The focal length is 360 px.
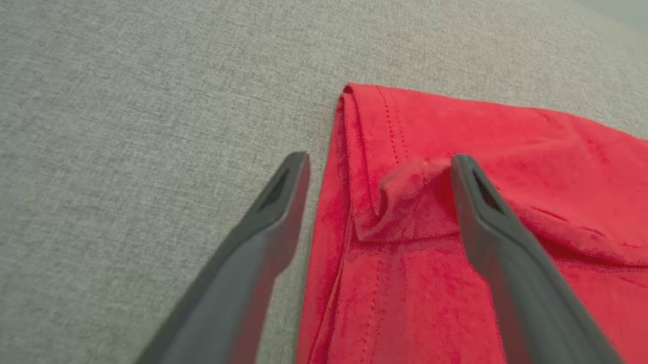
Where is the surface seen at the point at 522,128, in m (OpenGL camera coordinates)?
(0.097, 0.026, -0.166)

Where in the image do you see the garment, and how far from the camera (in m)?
(556,187), 0.153 m

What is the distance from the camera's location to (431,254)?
14.1cm

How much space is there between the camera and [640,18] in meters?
0.60

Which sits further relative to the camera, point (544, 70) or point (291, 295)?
point (544, 70)

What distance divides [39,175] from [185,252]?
56mm

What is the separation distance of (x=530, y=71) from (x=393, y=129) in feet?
0.45

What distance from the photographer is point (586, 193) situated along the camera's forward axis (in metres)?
0.16

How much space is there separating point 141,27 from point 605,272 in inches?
9.34

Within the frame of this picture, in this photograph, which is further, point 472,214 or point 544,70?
point 544,70

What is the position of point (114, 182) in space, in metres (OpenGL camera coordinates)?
(-0.073, 0.000, -0.134)

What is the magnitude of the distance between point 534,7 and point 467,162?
28.3cm

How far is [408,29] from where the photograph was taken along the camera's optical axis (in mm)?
211

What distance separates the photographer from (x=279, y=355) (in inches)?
4.79

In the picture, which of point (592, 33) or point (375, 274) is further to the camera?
point (592, 33)

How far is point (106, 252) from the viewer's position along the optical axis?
12.4cm

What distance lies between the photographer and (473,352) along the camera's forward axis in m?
0.13

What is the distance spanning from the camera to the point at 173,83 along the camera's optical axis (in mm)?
156
